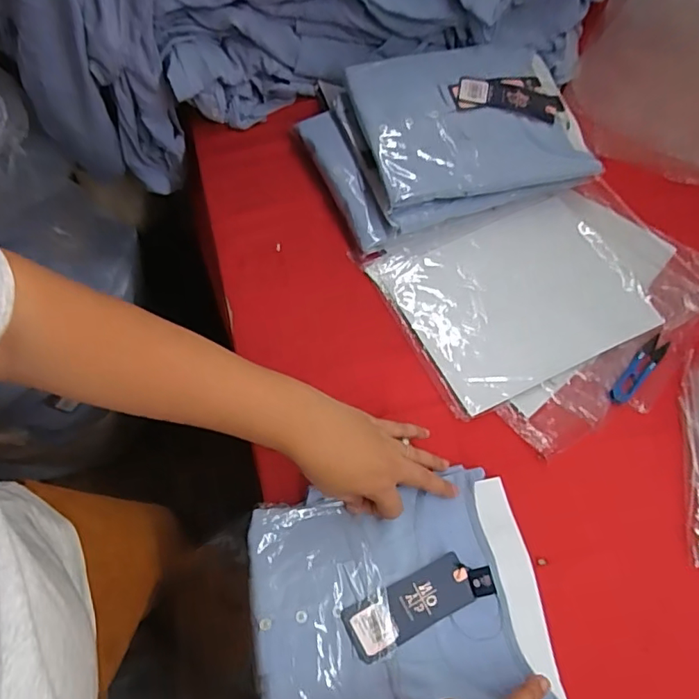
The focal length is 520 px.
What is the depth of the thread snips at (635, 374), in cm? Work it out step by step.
Edge pixels: (660, 334), (610, 401)
True span ≈ 9.0 cm
Span in the image = √((660 - 610)² + (401 - 334)²) = 84 px
Depth = focal length × true span / span in the image = 520 × 9.0 / 84 = 55.7 cm
